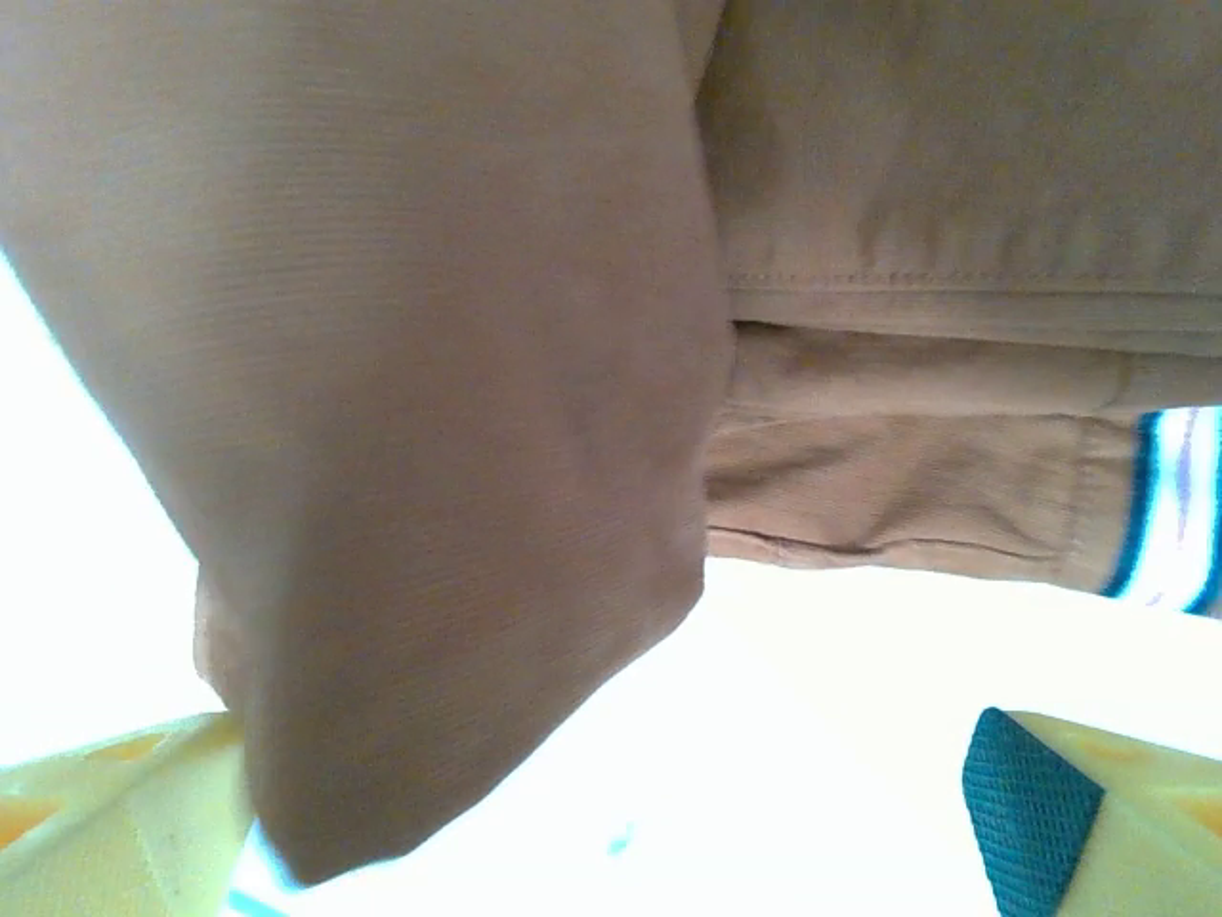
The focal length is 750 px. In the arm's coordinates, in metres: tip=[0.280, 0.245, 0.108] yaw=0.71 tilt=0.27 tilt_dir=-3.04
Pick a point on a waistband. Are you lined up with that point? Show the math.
Waistband: at (1173, 507)
Where the gripper would land: (697, 507)
Error right in the image ≈ 0.099 m
Error up in the image ≈ 0.007 m
Image right, in the arm's axes = (cos(yaw), sin(yaw)) = (cos(0.71), sin(0.71)) = (0.758, 0.652)
Image up, in the arm's axes = (-sin(yaw), cos(yaw)) = (-0.652, 0.758)
Move = error right × image right + error up × image up = 0.099 × (0.758, 0.652) + 0.007 × (-0.652, 0.758) = (0.070, 0.070) m
Target = tip + move = (0.280, 0.245) + (0.070, 0.070) = (0.350, 0.315) m
Distance to move = √(0.070² + 0.070²) = 0.099 m
Lined up (within 0.02 m)? 0.099 ≥ 0.02, so no
